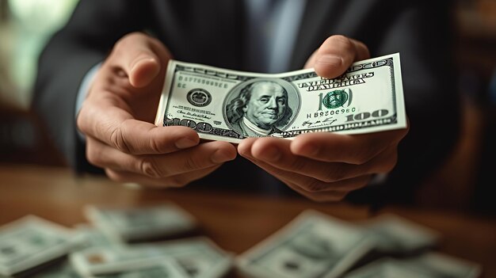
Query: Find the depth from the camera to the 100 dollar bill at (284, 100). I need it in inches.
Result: It's about 19.1 inches away.
